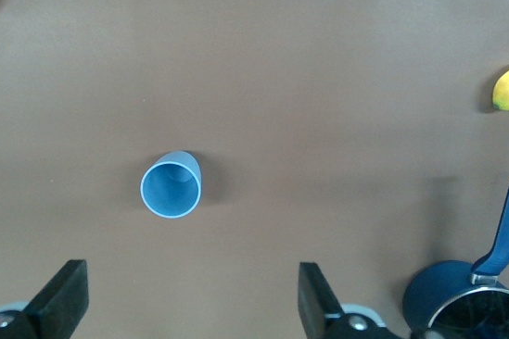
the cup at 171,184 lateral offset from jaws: left: 6.1 centimeters
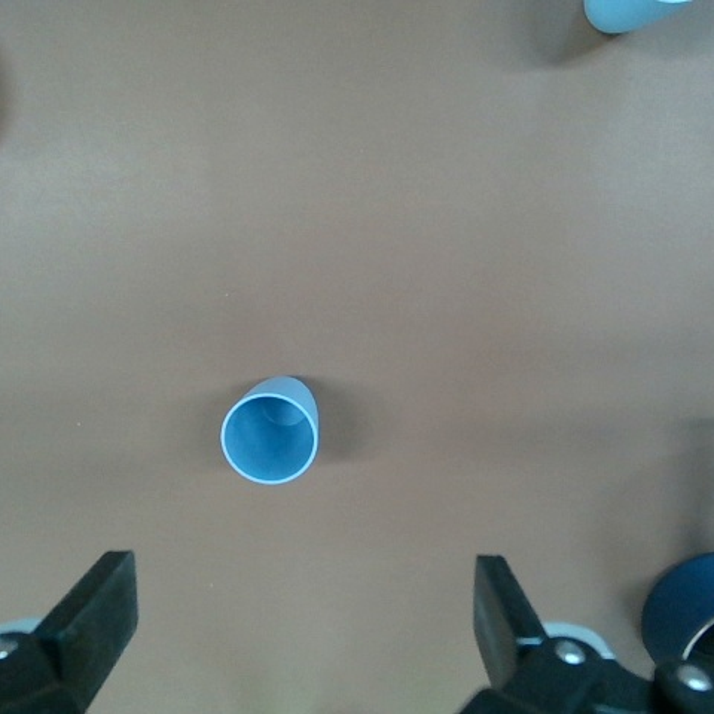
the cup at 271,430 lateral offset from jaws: left: 6.1 centimeters
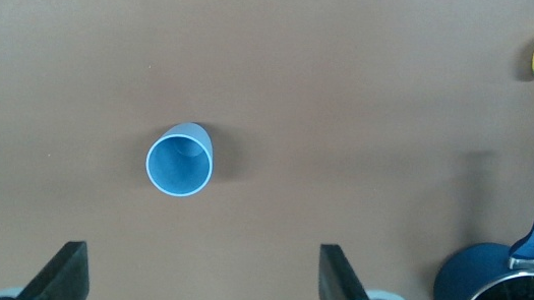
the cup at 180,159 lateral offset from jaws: left: 6.1 centimeters
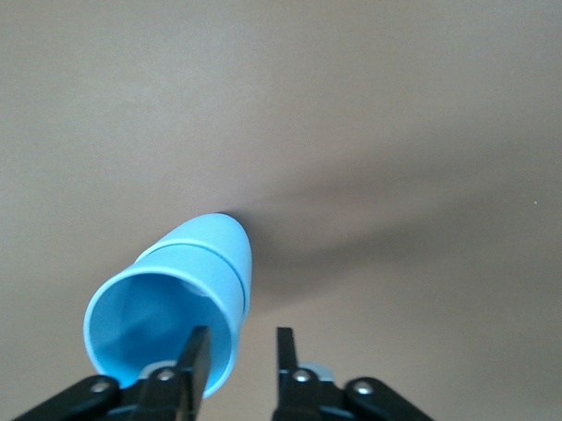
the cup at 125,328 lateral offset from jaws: left: 6.8 centimeters
